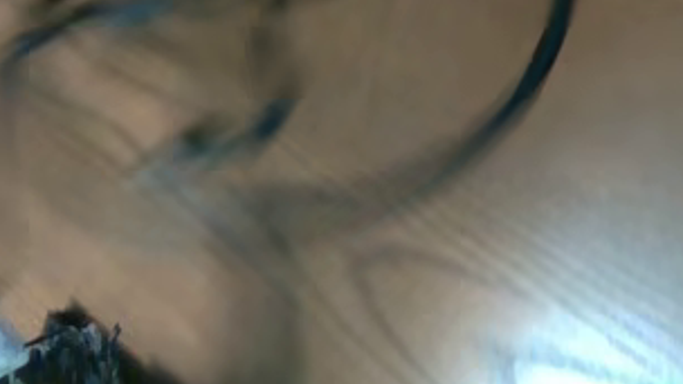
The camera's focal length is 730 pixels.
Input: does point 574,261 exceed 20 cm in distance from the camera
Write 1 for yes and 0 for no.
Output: 1
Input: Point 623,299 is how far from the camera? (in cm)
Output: about 36.7 cm
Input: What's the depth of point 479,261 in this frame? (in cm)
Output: about 41.9 cm
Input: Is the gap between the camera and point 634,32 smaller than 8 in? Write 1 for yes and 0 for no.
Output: 0
